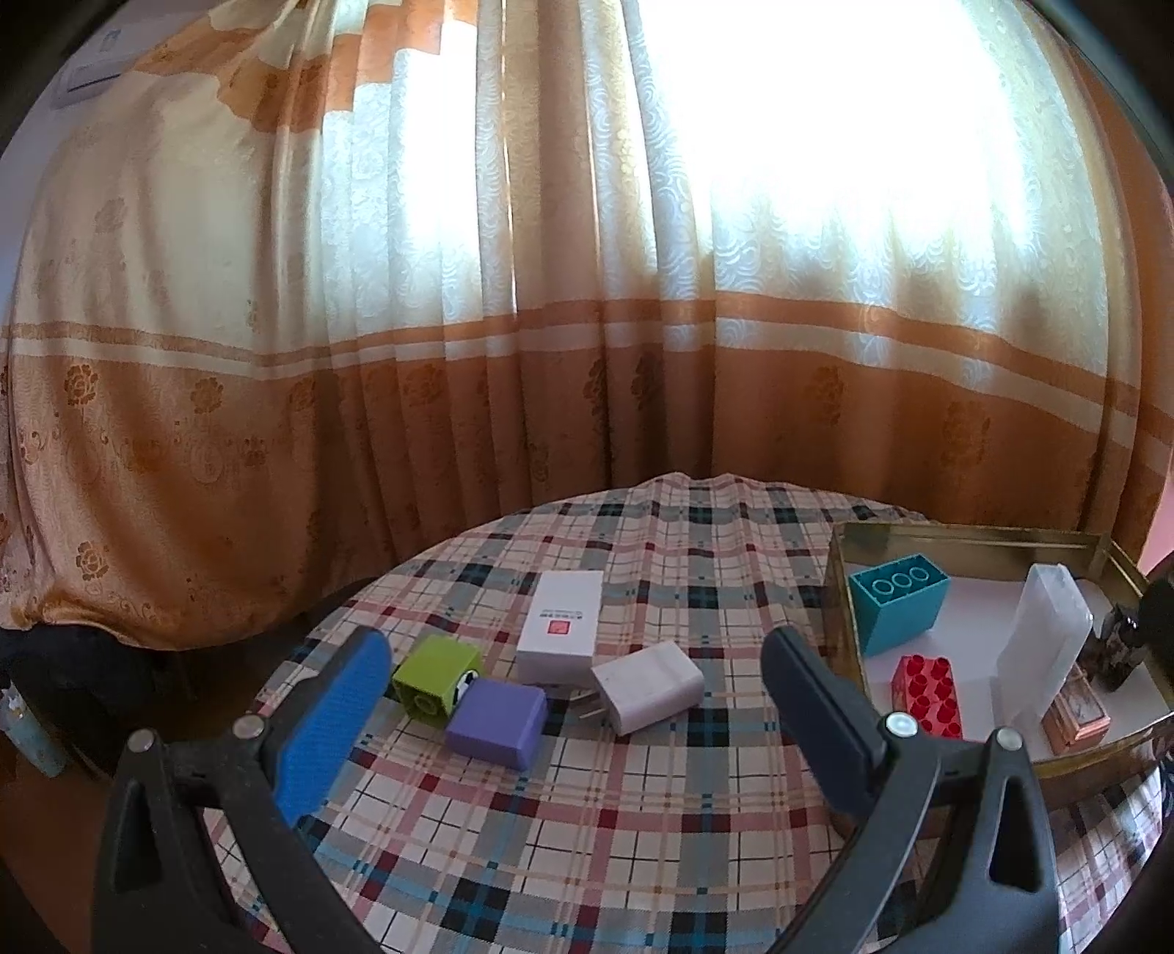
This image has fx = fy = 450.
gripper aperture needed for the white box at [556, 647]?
4.0cm
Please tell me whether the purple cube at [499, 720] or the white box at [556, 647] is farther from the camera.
The white box
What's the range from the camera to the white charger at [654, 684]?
20.0cm
